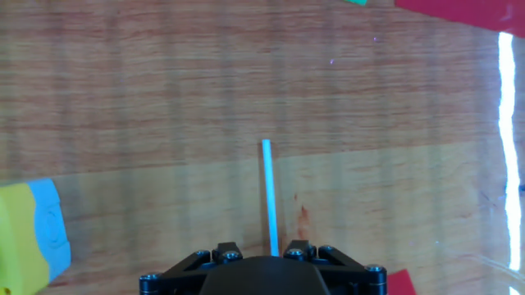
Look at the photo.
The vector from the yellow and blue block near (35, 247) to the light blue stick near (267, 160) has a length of 6.5 inches.
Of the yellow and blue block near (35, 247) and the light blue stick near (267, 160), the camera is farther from the light blue stick.
